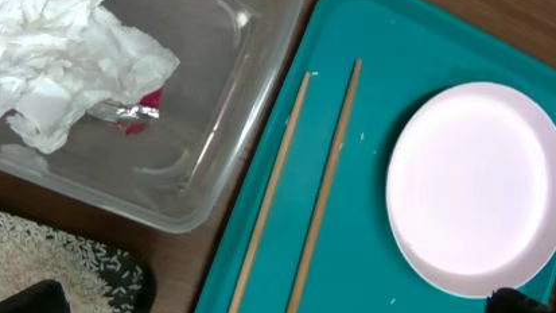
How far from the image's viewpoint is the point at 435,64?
39.0cm

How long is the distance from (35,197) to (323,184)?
22.2 centimetres

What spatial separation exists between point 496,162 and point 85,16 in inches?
14.25

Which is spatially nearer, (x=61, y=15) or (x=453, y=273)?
(x=61, y=15)

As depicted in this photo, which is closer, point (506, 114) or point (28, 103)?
point (28, 103)

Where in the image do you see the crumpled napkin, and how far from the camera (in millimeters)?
(47, 41), 272 millimeters

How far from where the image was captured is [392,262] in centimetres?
38.3

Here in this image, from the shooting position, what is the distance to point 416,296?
388 millimetres

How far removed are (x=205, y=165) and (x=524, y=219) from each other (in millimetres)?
302

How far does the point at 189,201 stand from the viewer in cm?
33.7

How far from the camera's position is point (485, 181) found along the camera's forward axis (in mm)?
401

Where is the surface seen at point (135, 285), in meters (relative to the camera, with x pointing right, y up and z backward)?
(-0.106, -0.096, -0.327)

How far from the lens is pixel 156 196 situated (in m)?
0.34

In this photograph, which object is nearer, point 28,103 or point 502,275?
point 28,103

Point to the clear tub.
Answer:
(236,81)

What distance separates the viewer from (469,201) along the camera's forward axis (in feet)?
1.30

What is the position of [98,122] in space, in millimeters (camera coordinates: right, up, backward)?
(-134, 26, -326)

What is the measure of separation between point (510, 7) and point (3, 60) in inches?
16.67

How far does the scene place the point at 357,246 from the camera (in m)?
0.38
